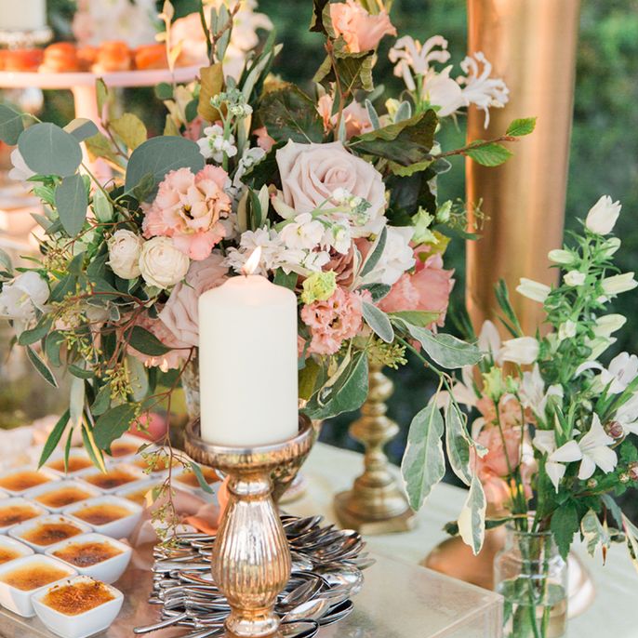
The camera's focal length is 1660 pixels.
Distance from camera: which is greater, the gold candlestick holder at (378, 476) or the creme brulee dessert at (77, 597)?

Probably the gold candlestick holder.

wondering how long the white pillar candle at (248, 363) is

Best guess, 0.12 meters.

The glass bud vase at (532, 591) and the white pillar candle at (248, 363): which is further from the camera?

That's the glass bud vase.

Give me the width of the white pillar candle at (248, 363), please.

0.07 meters wide.

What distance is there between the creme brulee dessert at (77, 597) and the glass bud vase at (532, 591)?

Close to 0.40 meters.

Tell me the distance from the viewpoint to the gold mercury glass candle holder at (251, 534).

The gold mercury glass candle holder at (251, 534) sits about 1.22 meters away.

